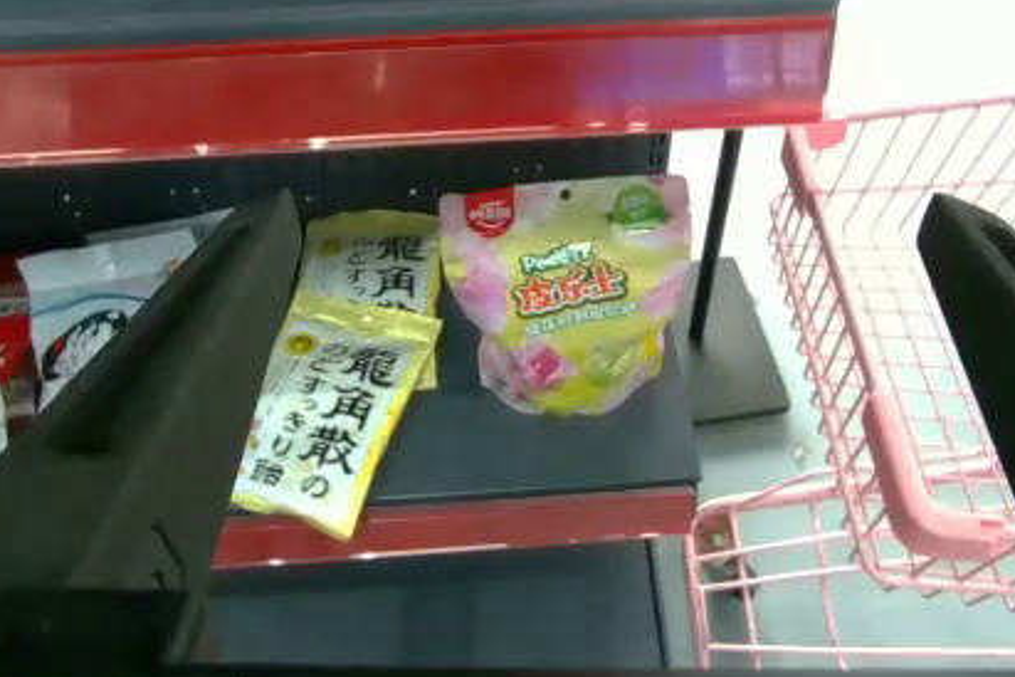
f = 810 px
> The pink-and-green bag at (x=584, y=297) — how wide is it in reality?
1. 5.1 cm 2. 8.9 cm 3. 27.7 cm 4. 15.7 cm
4
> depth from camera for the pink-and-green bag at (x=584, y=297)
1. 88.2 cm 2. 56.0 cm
2
